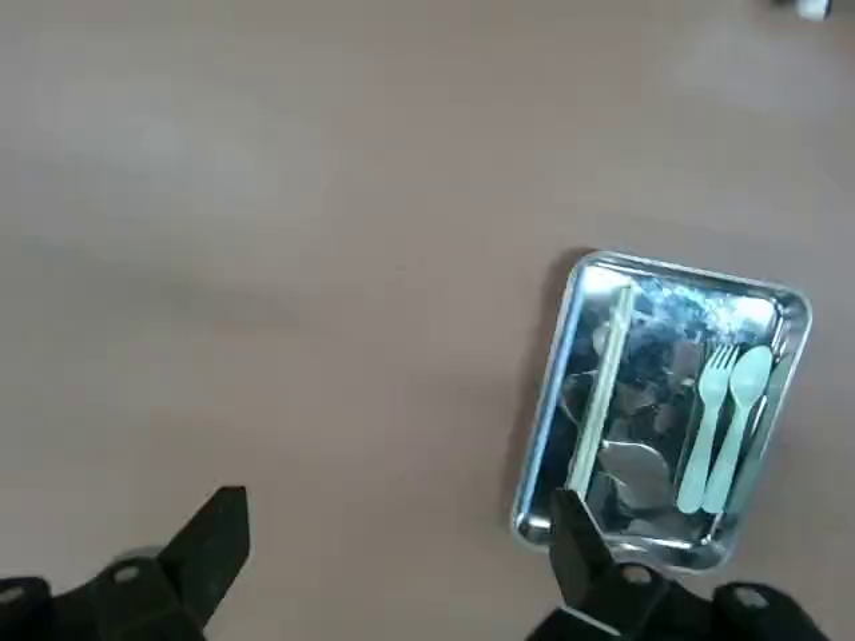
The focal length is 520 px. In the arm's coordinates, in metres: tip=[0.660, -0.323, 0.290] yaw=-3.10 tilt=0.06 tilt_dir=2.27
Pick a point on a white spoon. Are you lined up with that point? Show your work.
White spoon: at (750, 377)
Spot straight below the gripper: (412, 326)
Gap right in the picture ≈ 0.292 m
Gap up in the picture ≈ -0.046 m
Picture right, in the arm's axes = (cos(yaw), sin(yaw)) = (cos(-3.10), sin(-3.10)) = (-0.999, -0.042)
Picture up, in the arm's axes = (-sin(yaw), cos(yaw)) = (0.042, -0.999)
Move = gap right * picture right + gap up * picture up = 0.292 * (-0.999, -0.042) + (-0.046) * (0.042, -0.999) = (-0.294, 0.034) m
Target = tip + move = (0.660, -0.323) + (-0.294, 0.034) = (0.366, -0.289) m
Length of the move = sqrt((-0.294)^2 + 0.034^2) = 0.296 m
Lined up (within 0.02 m)? 0.296 >= 0.02, so no
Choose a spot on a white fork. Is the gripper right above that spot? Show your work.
White fork: at (719, 366)
Spot straight below the gripper: (412, 326)
Gap right in the picture ≈ 0.268 m
Gap up in the picture ≈ -0.037 m
Picture right, in the arm's axes = (cos(yaw), sin(yaw)) = (cos(-3.10), sin(-3.10)) = (-0.999, -0.042)
Picture up, in the arm's axes = (-sin(yaw), cos(yaw)) = (0.042, -0.999)
Move = gap right * picture right + gap up * picture up = 0.268 * (-0.999, -0.042) + (-0.037) * (0.042, -0.999) = (-0.269, 0.026) m
Target = tip + move = (0.660, -0.323) + (-0.269, 0.026) = (0.391, -0.297) m
Length of the move = sqrt((-0.269)^2 + 0.026^2) = 0.270 m
Lined up (within 0.02 m)? 0.270 >= 0.02, so no
